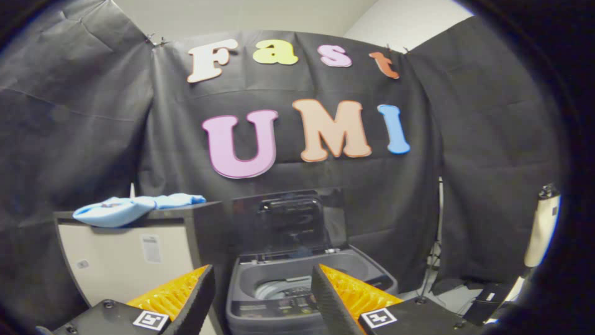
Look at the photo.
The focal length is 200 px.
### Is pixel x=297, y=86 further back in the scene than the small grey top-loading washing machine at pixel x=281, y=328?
yes

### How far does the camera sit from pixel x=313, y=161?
approx. 82 centimetres

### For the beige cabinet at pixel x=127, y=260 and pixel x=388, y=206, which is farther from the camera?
pixel x=388, y=206

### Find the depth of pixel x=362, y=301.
approx. 8 centimetres

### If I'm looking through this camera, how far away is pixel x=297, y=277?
approx. 54 centimetres

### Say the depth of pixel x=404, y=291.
approx. 82 centimetres

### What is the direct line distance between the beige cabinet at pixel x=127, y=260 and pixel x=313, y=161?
approx. 72 centimetres

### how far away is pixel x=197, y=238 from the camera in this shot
approx. 28 centimetres

